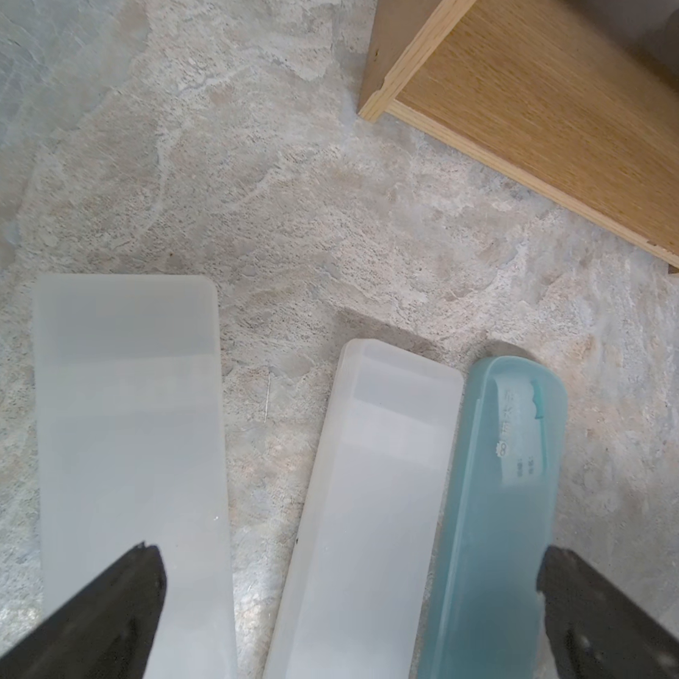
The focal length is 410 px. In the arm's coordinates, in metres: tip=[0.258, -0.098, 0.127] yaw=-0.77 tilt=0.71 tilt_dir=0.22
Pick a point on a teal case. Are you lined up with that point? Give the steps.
Teal case: pixel (485, 616)
Where the gripper would land if lowered straight down: (250, 463)
Error right in the image ≈ 0.134 m
Error up in the image ≈ -0.090 m
Image right, in the arm's axes = (cos(yaw), sin(yaw)) = (cos(-0.77), sin(-0.77)) = (0.718, -0.696)
Image up, in the arm's axes = (-sin(yaw), cos(yaw)) = (0.696, 0.718)
Move = error right * image right + error up * image up = 0.134 * (0.718, -0.696) + (-0.090) * (0.696, 0.718) = (0.034, -0.158) m
Goal = tip + move = (0.258, -0.098) + (0.034, -0.158) = (0.292, -0.256) m
Length of the move = sqrt(0.034^2 + (-0.158)^2) = 0.162 m
Lined up (within 0.02 m)? 0.162 >= 0.02, so no
